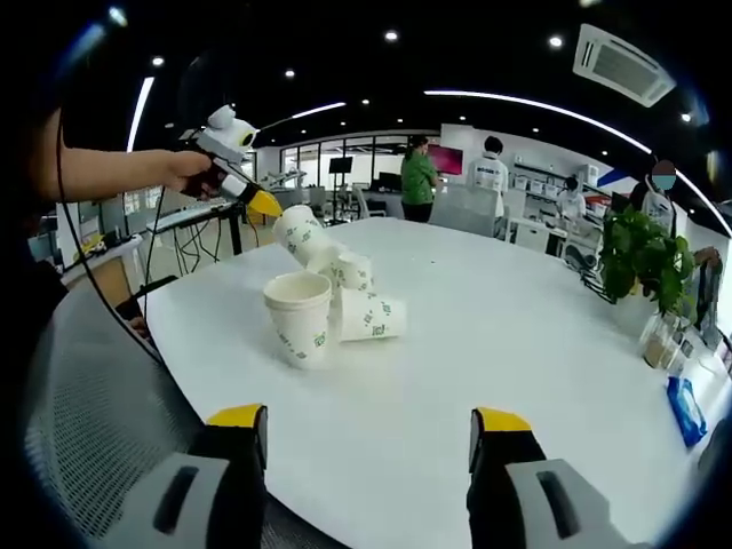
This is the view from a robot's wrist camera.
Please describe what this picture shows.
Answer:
The picture shows a wide-angle view of a bright office in which several paper cups rest on a white table, with gripper jaws in the foreground, a hand holding a yellow-tipped device at the left, and people in the background.
What's farther from the viewpoint: the spot at pixel (418, 494) or the spot at pixel (444, 317)?
Answer:
the spot at pixel (444, 317)
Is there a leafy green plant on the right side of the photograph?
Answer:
Yes, there is a leafy green plant on the right side.
What depth would a depth sensor at the camera report for the upright cup at (301, 315)? No need to be exact. Spell it out.
Answer:
twenty-three centimetres
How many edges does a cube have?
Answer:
Twelve edges
What is the depth separation between the spot at pixel (334, 490) and the spot at pixel (254, 292), the farther of the two? No need to be exact. Spell it out.
Answer:
twenty-nine centimetres
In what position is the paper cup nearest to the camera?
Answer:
It is standing upright.
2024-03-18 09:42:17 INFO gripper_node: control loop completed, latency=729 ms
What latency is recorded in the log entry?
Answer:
729 ms
Distance between the upright cup at (301, 315) and the spot at pixel (444, 317) please
No need to be exact. Spell it out.
Answer:
twenty-four centimetres
